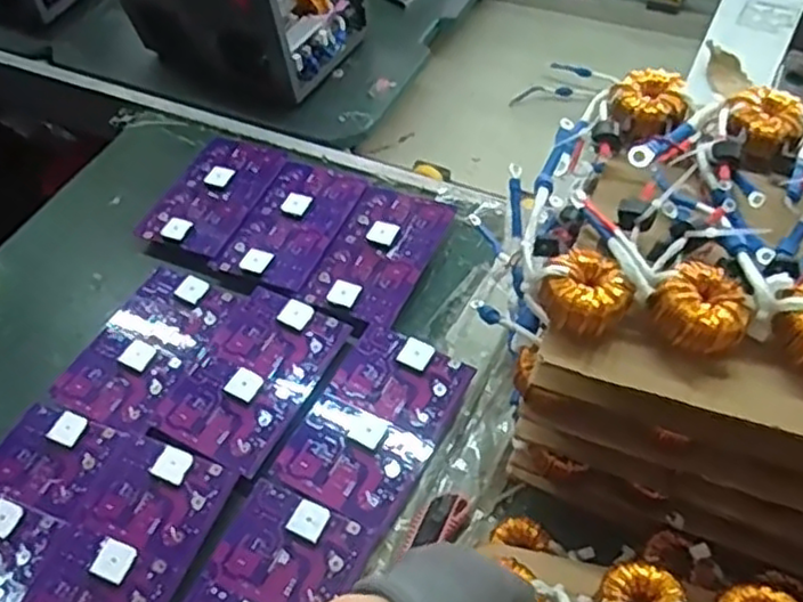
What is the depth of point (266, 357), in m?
0.789
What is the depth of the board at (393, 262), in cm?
88.6
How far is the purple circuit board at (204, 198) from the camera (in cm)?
98.3
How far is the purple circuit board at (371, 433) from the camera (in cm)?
75.0
